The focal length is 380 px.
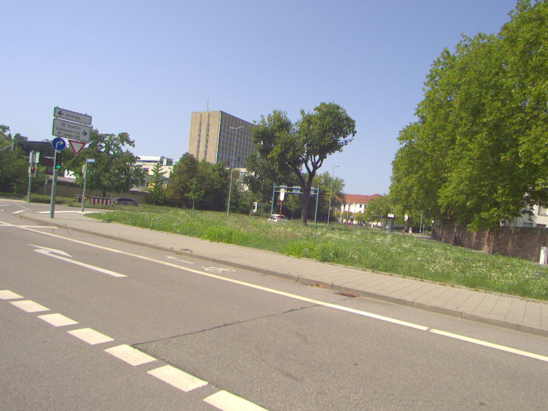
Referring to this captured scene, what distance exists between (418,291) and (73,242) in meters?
10.4

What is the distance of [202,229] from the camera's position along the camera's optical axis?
57.3 ft

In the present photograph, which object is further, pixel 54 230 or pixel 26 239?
pixel 54 230

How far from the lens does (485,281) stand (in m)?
10.7

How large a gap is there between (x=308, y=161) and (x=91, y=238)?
21340 mm

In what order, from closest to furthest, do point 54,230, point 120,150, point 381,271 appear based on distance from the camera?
point 381,271, point 54,230, point 120,150

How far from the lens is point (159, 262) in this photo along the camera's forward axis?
1036 cm

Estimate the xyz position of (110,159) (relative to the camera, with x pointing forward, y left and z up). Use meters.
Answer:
(64.17, 26.00, 6.97)

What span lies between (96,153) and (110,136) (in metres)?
6.38

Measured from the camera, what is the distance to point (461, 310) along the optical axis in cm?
755

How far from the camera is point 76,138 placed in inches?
793

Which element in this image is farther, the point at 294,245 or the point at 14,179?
the point at 14,179

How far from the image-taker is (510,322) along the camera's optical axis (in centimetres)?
698

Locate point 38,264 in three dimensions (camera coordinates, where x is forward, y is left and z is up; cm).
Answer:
(820, 480, -117)

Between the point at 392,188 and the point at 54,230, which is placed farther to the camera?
the point at 392,188

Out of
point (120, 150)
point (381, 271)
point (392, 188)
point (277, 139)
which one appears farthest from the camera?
point (120, 150)

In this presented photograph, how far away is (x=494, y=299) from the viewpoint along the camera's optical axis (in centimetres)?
886

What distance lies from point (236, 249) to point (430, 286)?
22.8 ft

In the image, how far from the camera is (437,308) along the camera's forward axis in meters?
7.70

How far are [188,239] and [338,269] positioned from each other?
718 centimetres

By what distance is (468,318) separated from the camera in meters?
7.32

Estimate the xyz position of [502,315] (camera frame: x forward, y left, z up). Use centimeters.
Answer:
(741, -468, -216)

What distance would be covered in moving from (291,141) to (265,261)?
2084 centimetres
